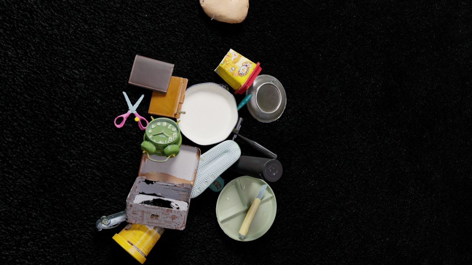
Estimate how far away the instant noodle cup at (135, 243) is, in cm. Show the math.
Edges: (163, 228), (138, 261)
Actual size across the line of sight ~ 12.4 cm
Size in pixels = sqrt((163 - 138)**2 + (261 - 228)**2) = 41 px
Focal length ~ 340 px
Depth = focal length * actual size / size in pixels = 340 * 12.4 / 41 = 102.8 cm
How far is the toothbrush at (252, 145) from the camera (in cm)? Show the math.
Edges: (232, 132), (275, 159)
Actual size across the line of sight ~ 18.4 cm
Size in pixels = sqrt((275 - 232)**2 + (159 - 132)**2) = 51 px
Depth = focal length * actual size / size in pixels = 340 * 18.4 / 51 = 122.7 cm
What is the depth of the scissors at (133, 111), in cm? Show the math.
Edges: (122, 91), (122, 126)
Actual size across the line of sight ~ 10.8 cm
Size in pixels = 126 - 91 = 35 px
Depth = focal length * actual size / size in pixels = 340 * 10.8 / 35 = 104.9 cm
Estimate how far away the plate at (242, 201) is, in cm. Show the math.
Edges: (246, 175), (246, 241)
Actual size across the line of sight ~ 23.5 cm
Size in pixels = 241 - 175 = 66 px
Depth = focal length * actual size / size in pixels = 340 * 23.5 / 66 = 121.1 cm
